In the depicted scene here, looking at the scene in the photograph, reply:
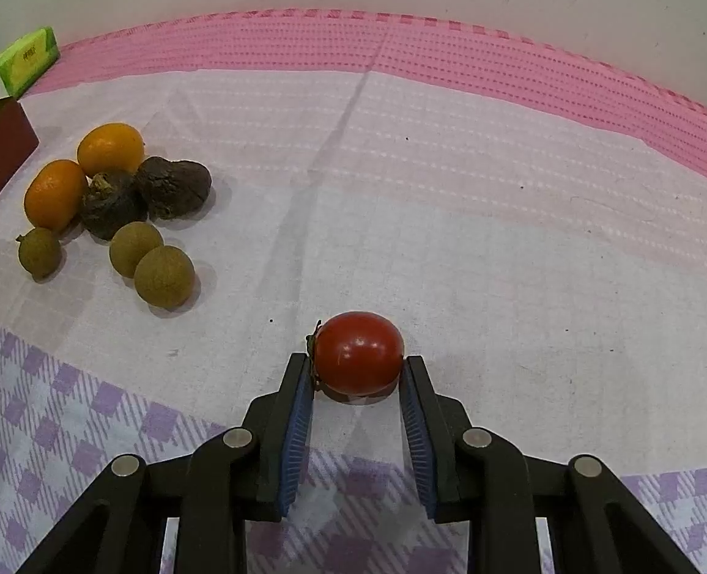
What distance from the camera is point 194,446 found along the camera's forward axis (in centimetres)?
11.4

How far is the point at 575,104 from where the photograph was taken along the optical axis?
0.807ft

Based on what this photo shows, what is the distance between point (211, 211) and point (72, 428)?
0.12 meters

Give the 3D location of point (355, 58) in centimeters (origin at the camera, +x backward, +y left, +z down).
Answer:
(-26.4, -0.1, -18.3)

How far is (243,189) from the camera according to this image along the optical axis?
0.18 meters

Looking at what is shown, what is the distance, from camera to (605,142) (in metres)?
0.22

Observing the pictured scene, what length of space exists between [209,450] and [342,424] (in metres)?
0.06

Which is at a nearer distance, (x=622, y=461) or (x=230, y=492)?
(x=230, y=492)

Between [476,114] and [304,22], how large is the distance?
0.23m

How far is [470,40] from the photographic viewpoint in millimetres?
296

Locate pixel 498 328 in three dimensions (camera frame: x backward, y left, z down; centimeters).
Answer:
(-14.0, -5.7, 1.7)

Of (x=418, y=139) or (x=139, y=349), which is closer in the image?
(x=139, y=349)

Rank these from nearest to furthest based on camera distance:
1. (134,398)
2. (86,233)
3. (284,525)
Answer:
(284,525) < (134,398) < (86,233)

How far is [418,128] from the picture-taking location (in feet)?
0.69

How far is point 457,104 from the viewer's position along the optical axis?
229mm

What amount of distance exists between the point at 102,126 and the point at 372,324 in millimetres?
185

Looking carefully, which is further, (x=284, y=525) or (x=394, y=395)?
(x=394, y=395)

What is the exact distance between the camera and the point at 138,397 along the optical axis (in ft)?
0.40

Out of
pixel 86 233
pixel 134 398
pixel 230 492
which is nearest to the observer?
pixel 230 492

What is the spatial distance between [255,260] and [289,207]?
0.109 ft

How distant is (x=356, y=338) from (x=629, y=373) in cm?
12.1

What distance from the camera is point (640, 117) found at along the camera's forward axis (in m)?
0.25

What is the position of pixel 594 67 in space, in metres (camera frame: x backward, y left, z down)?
(-0.289, -0.258, -0.231)
